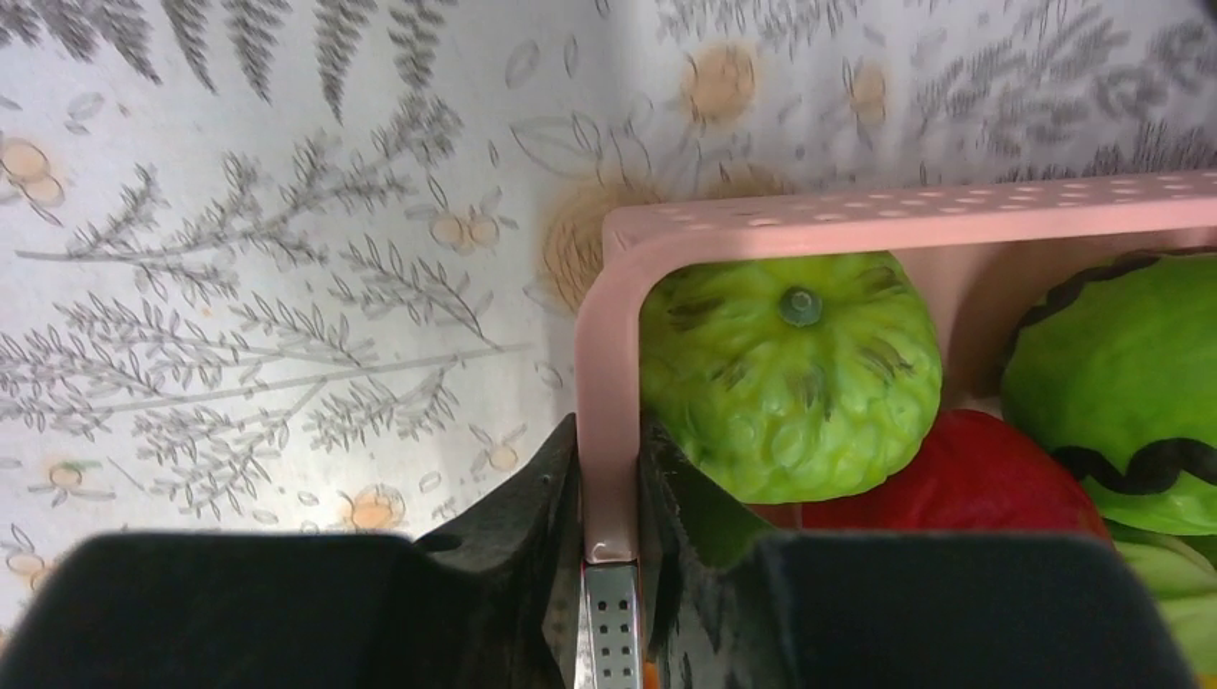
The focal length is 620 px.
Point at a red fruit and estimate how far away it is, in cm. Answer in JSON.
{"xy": [982, 481], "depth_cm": 15.6}
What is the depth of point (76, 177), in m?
0.159
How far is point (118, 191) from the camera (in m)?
0.162
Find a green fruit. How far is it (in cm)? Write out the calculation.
Pixel: (1108, 379)
Endpoints: (1109, 264), (1109, 517)
Apparent size = 517 - 264 = 253 px
Physical size ~ 6.9 cm
Distance from the camera = focal length * physical size / apparent size = 620 * 6.9 / 253 = 16.9 cm
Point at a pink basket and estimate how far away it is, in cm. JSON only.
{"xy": [978, 279], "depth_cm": 18.8}
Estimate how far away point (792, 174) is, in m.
0.186
